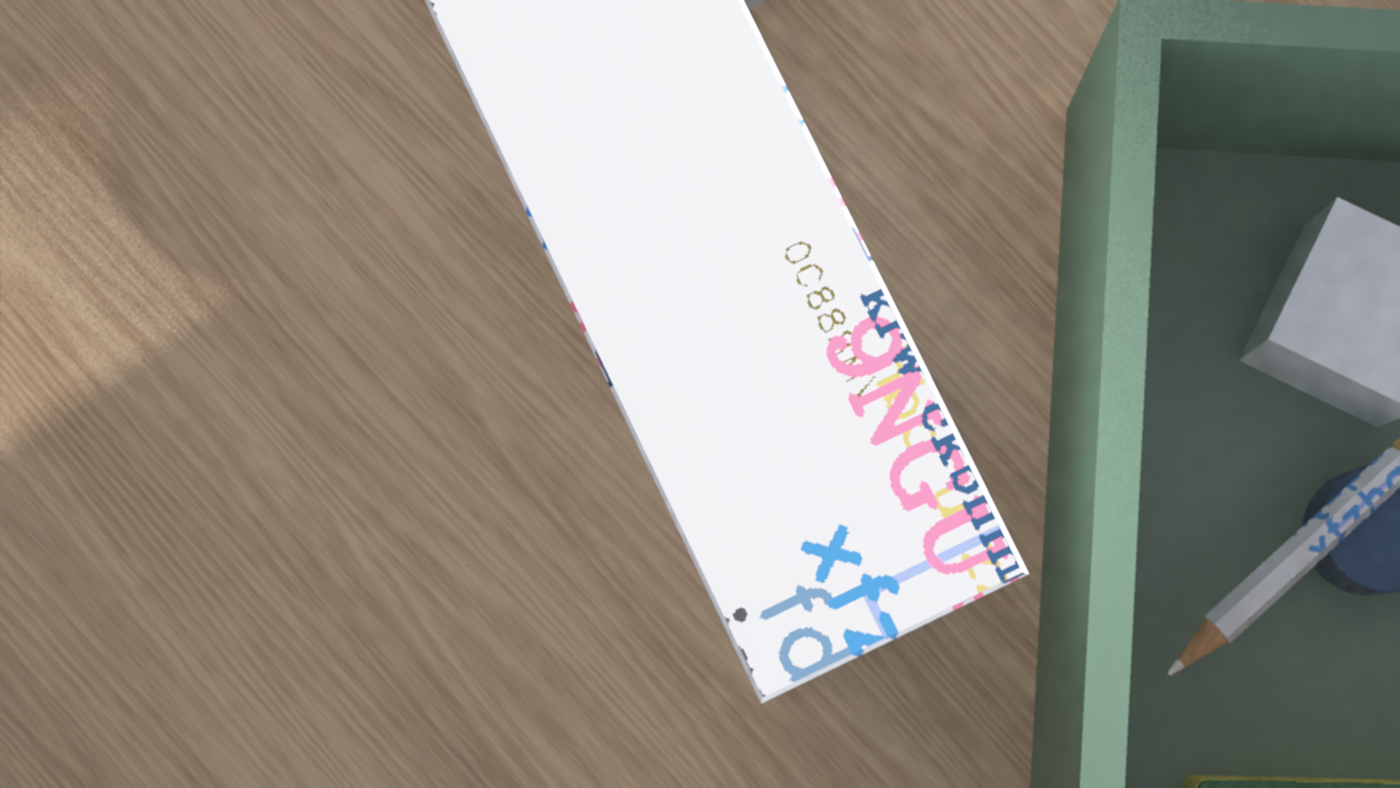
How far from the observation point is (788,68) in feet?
2.293

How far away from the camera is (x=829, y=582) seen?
420 mm

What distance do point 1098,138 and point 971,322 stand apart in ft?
0.323

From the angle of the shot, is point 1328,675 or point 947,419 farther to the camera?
point 1328,675

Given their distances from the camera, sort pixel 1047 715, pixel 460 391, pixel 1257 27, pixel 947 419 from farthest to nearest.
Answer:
pixel 460 391
pixel 1047 715
pixel 1257 27
pixel 947 419

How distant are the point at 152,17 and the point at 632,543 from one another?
0.709 ft

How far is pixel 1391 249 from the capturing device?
25.11 inches

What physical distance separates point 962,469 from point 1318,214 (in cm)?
28.1

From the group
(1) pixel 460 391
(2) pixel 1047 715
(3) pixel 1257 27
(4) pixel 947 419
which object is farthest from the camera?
(1) pixel 460 391

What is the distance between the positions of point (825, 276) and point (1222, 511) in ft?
0.936

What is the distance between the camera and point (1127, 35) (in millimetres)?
573

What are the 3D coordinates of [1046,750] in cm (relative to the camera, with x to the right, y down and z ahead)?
(9.4, 9.6, 63.3)

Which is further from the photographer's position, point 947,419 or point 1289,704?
point 1289,704

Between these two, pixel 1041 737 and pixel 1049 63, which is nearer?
pixel 1041 737

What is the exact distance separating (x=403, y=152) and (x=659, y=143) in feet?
0.932

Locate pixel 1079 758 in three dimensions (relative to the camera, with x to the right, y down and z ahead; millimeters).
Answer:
(90, 87, 557)

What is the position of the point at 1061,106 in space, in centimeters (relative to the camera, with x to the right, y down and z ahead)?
(10.7, -8.5, 69.4)

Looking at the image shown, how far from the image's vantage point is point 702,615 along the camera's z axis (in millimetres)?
681

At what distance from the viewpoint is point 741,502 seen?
1.384 feet

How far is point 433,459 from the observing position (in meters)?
0.690

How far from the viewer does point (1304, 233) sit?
674 mm

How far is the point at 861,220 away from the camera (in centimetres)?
69.3

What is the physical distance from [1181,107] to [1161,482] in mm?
110
